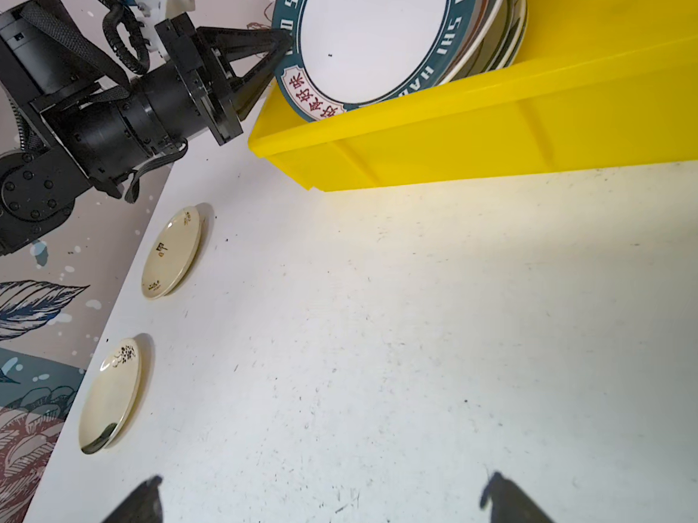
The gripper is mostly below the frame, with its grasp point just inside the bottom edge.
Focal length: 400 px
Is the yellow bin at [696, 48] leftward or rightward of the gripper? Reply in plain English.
Right for the yellow bin.
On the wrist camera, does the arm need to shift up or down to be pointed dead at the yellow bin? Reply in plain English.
Up, as the camera sees it.
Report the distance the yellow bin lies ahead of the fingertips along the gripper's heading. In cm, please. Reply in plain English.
12.1 centimeters ahead.
